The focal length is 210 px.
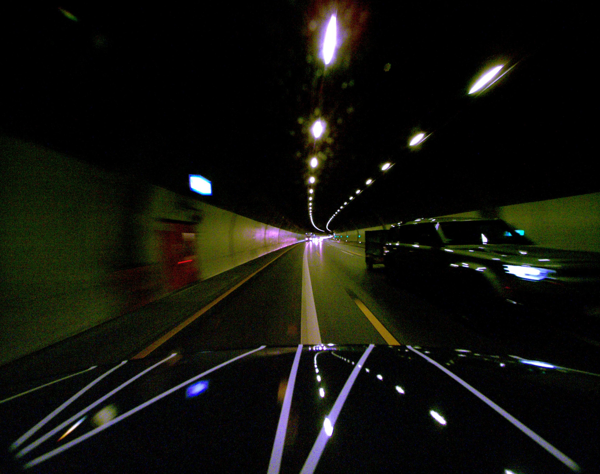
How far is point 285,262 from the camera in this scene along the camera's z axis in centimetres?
1430

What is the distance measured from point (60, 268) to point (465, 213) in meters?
21.3

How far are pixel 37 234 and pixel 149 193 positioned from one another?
2.33 m

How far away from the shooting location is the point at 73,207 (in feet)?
12.1

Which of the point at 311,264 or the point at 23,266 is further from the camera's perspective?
the point at 311,264

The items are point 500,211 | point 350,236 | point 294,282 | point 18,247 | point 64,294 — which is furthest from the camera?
point 350,236

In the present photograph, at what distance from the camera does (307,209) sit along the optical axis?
40.2 metres

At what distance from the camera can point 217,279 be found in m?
8.93

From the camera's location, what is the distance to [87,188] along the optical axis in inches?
151

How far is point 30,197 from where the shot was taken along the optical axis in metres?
3.09

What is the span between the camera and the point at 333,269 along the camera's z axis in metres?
11.0

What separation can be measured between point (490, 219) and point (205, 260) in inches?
702

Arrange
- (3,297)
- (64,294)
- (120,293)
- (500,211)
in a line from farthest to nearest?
(500,211)
(120,293)
(64,294)
(3,297)

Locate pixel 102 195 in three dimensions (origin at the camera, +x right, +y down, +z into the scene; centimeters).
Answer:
(-392, -86, 415)

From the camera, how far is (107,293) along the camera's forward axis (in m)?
4.31

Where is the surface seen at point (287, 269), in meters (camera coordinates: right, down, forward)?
(-0.70, 1.59, 11.07)

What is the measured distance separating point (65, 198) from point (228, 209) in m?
6.98

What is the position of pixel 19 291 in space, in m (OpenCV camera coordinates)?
(-4.01, 0.75, 3.00)

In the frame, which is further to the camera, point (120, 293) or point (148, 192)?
point (148, 192)

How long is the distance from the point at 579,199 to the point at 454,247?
9269mm

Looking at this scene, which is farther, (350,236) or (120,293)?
(350,236)

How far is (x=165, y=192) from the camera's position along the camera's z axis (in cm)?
581

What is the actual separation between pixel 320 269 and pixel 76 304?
8899mm
